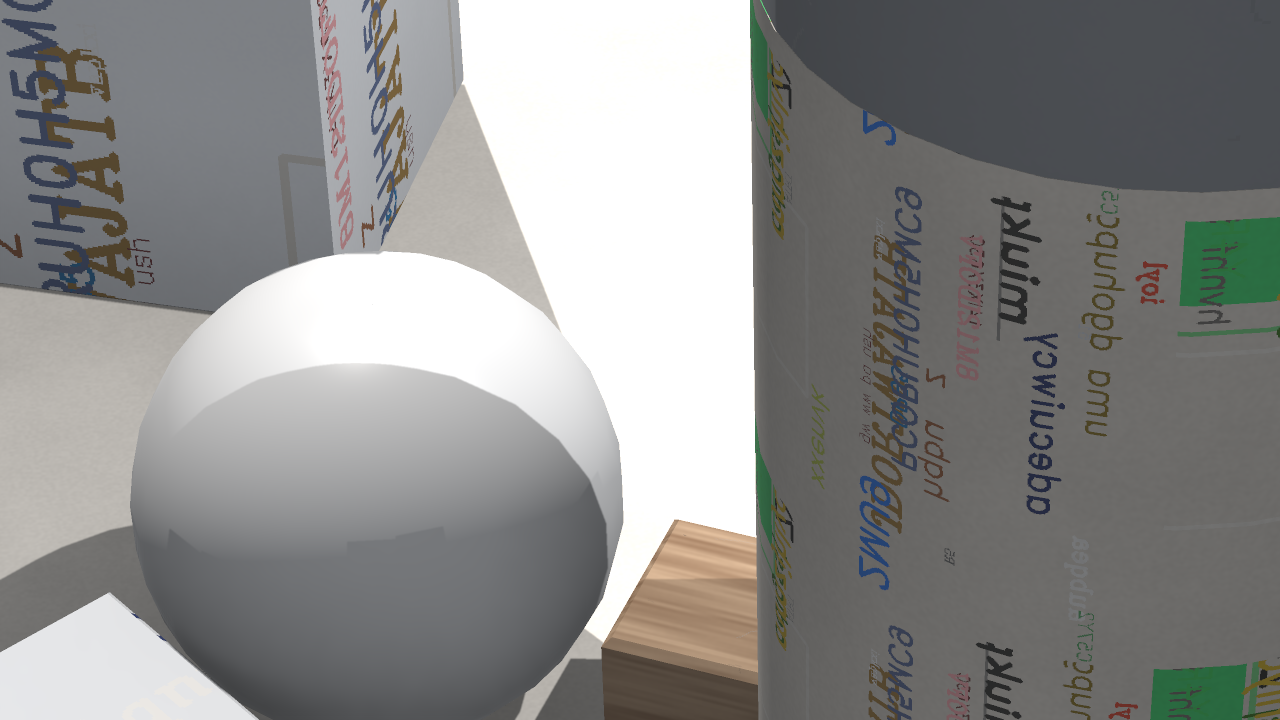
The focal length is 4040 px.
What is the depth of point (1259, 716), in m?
0.44
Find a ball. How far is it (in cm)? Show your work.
Pixel: (377, 492)
Edge pixels: (131, 485), (621, 485)
Size in the image = 621 − 131 = 490 px
Real size ≈ 6.5 cm
Depth = focal length × real size / size in the image = 4040 × 6.5 / 490 = 53.6 cm
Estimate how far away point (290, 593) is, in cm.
51.8
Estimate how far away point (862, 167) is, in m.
0.41
